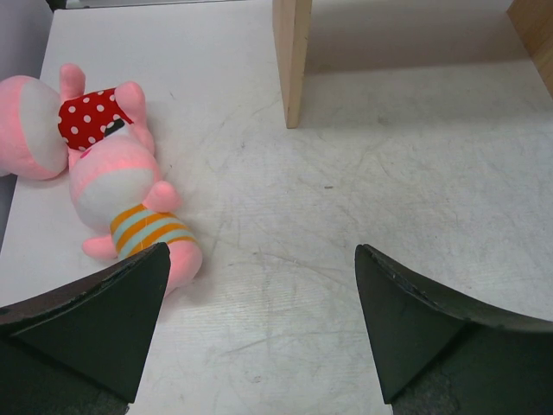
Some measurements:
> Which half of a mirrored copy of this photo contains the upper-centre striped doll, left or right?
Right
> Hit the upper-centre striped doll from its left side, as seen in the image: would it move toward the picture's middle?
Yes
